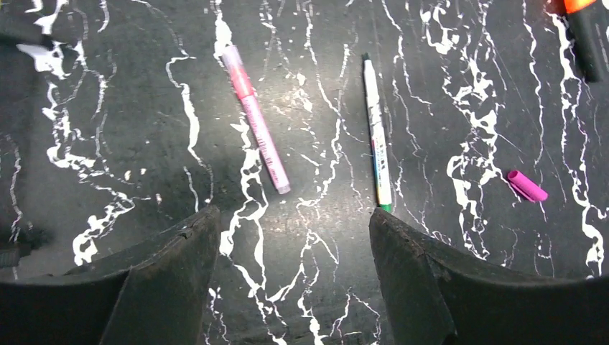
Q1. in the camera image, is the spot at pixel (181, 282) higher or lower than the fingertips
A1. lower

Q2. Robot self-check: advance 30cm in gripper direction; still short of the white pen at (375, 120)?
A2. no

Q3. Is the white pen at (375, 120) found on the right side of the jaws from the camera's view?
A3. yes

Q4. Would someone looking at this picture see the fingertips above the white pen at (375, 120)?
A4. no

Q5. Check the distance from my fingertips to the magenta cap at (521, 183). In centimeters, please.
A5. 25.7

